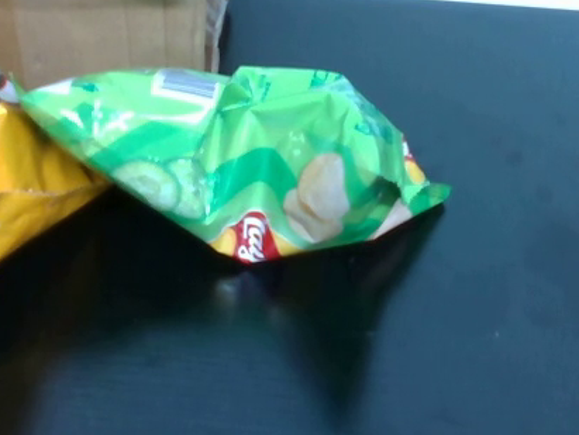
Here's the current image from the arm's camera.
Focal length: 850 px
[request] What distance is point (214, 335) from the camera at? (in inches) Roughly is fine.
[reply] 15 inches
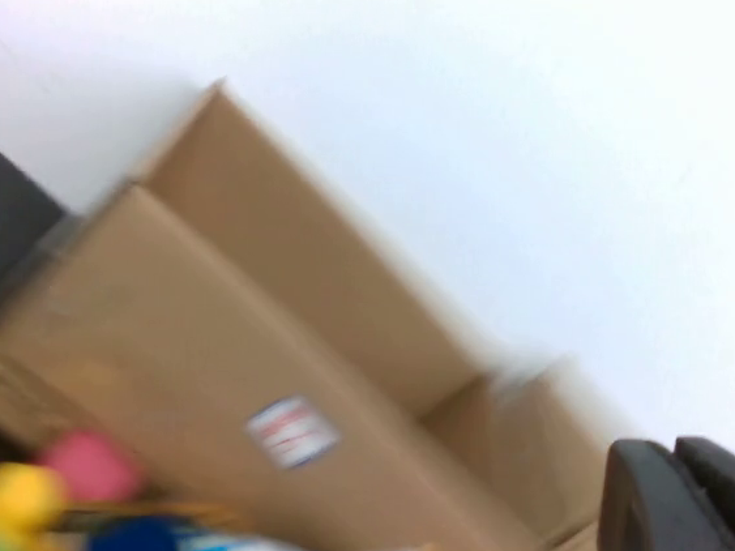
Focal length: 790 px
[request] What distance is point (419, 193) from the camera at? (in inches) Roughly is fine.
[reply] 21 inches
